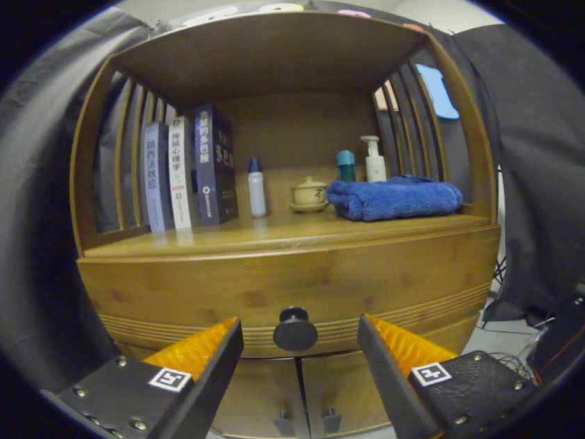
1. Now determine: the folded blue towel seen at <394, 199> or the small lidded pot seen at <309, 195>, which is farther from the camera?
small lidded pot
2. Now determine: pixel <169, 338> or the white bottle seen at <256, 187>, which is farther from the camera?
white bottle seen at <256, 187>
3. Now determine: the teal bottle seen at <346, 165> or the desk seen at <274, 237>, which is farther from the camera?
teal bottle
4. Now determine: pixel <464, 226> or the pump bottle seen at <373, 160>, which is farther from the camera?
pump bottle seen at <373, 160>
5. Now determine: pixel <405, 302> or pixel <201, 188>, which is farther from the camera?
pixel <201, 188>
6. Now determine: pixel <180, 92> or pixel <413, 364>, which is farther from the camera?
pixel <180, 92>
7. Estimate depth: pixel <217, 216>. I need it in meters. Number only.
0.389
